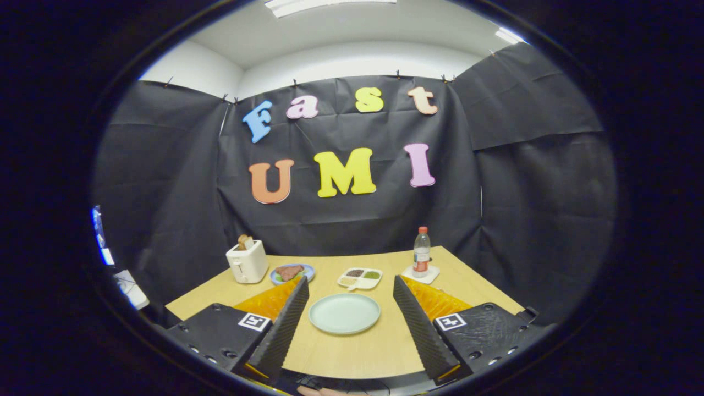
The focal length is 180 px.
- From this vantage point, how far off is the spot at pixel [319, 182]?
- 105.6 centimetres
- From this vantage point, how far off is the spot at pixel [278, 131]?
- 101.0 centimetres
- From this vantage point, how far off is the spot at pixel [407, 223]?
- 106.1 centimetres
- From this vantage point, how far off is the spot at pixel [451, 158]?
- 101.5 centimetres
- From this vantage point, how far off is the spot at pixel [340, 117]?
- 102.7 centimetres
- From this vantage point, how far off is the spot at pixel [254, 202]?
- 100.6 centimetres
